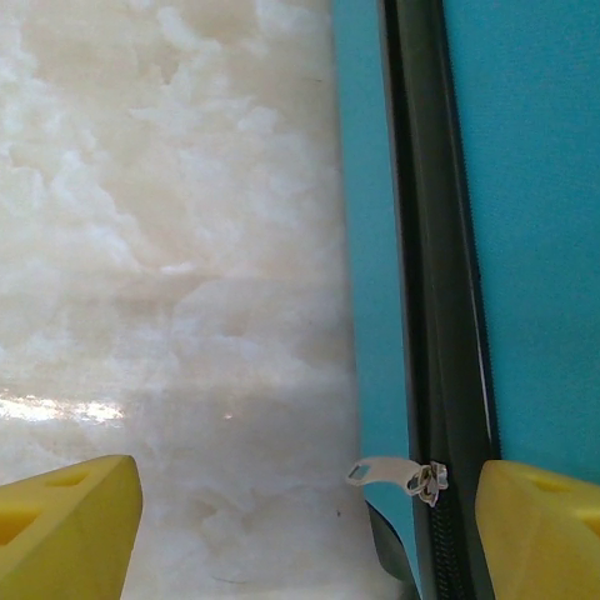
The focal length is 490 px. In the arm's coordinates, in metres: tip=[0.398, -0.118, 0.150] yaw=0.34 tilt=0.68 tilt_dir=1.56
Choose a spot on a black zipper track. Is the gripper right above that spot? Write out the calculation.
Black zipper track: pixel (433, 250)
Spot straight below the gripper: (228, 431)
Gap right in the image: about 0.037 m
Gap up in the image: about 0.054 m
Image right, in the arm's axes = (cos(yaw), sin(yaw)) = (cos(0.34), sin(0.34)) = (0.943, 0.333)
Image up, in the arm's axes = (-sin(yaw), cos(yaw)) = (-0.333, 0.943)
Move = gap right * image right + gap up * image up = 0.037 * (0.943, 0.333) + 0.054 * (-0.333, 0.943) = (0.017, 0.063) m
New position = tip + move = (0.398, -0.118) + (0.017, 0.063) = (0.415, -0.055) m
Distance to move = sqrt(0.017^2 + 0.063^2) = 0.065 m
Lined up (within 0.02 m)? 0.065 >= 0.02, so no
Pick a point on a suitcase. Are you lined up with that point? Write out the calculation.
Suitcase: pixel (589, 250)
Spot straight below the gripper: (228, 431)
Gap right in the image: about 0.046 m
Gap up in the image: about 0.043 m
Image right, in the arm's axes = (cos(yaw), sin(yaw)) = (cos(0.34), sin(0.34)) = (0.943, 0.333)
Image up, in the arm's axes = (-sin(yaw), cos(yaw)) = (-0.333, 0.943)
Move = gap right * image right + gap up * image up = 0.046 * (0.943, 0.333) + 0.043 * (-0.333, 0.943) = (0.029, 0.056) m
New position = tip + move = (0.398, -0.118) + (0.029, 0.056) = (0.427, -0.062) m
Distance to move = sqrt(0.029^2 + 0.056^2) = 0.063 m
Lined up (within 0.02 m)? 0.063 >= 0.02, so no
